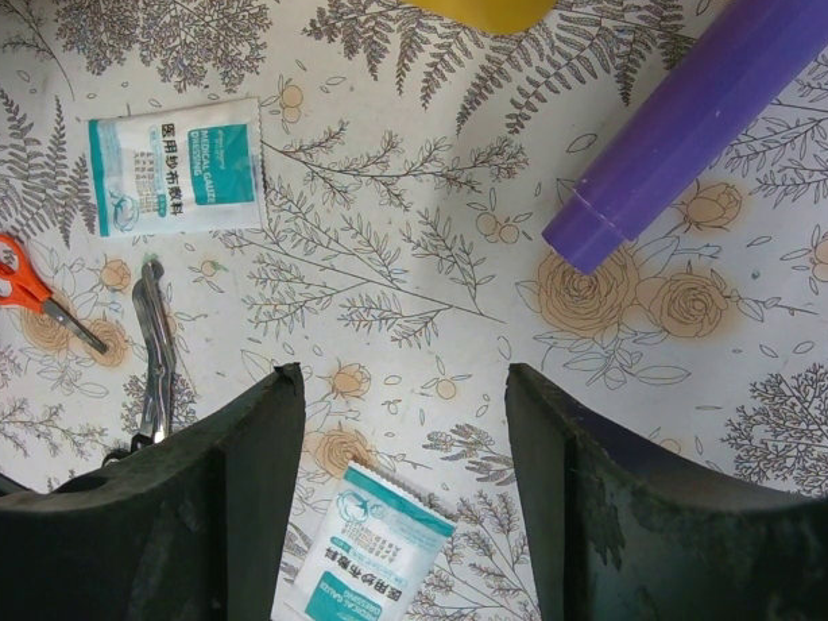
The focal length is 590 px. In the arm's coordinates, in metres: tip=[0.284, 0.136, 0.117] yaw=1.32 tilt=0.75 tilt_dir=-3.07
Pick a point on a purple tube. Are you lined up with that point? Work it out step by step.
Purple tube: at (793, 10)
Spot straight below the gripper: (481, 303)
Offset right in the picture ≈ 0.103 m
Offset up in the picture ≈ 0.103 m
Picture right, in the arm's axes = (cos(yaw), sin(yaw)) = (cos(1.32), sin(1.32)) = (0.248, 0.969)
Picture up, in the arm's axes = (-sin(yaw), cos(yaw)) = (-0.969, 0.248)
Move = offset right × picture right + offset up × picture up = 0.103 × (0.248, 0.969) + 0.103 × (-0.969, 0.248) = (-0.074, 0.125) m
Goal = tip + move = (0.284, 0.136) + (-0.074, 0.125) = (0.210, 0.261) m
Distance to move = √((-0.074)² + 0.125²) = 0.145 m
Lined up (within 0.02 m)? 0.145 ≥ 0.02, so no
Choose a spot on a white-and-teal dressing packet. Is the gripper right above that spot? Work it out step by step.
White-and-teal dressing packet: at (177, 158)
Spot straight below the gripper: (481, 303)
Offset right in the picture ≈ -0.148 m
Offset up in the picture ≈ 0.066 m
Picture right, in the arm's axes = (cos(yaw), sin(yaw)) = (cos(1.32), sin(1.32)) = (0.248, 0.969)
Picture up, in the arm's axes = (-sin(yaw), cos(yaw)) = (-0.969, 0.248)
Move = offset right × picture right + offset up × picture up = -0.148 × (0.248, 0.969) + 0.066 × (-0.969, 0.248) = (-0.101, -0.127) m
Goal = tip + move = (0.284, 0.136) + (-0.101, -0.127) = (0.183, 0.009) m
Distance to move = √((-0.101)² + (-0.127)²) = 0.162 m
Lined up (within 0.02 m)? 0.162 ≥ 0.02, so no
